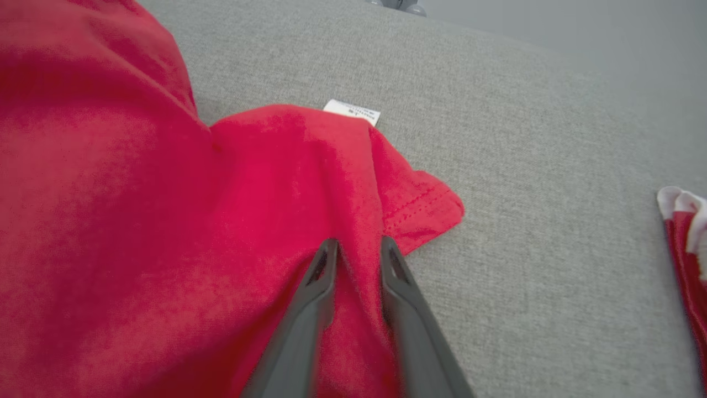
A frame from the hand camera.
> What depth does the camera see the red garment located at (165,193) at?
The camera is 9.2 centimeters from the red garment located at (165,193).
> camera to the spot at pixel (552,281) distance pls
Roughly 10.9 centimeters from the viewpoint.
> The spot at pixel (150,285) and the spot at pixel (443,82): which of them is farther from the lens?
The more distant is the spot at pixel (443,82).
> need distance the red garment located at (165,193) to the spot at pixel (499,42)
My estimate is 24.6 centimeters.
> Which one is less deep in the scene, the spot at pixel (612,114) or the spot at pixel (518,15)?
That would be the spot at pixel (612,114).
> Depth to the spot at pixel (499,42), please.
The spot at pixel (499,42) sits about 21.0 centimeters away.
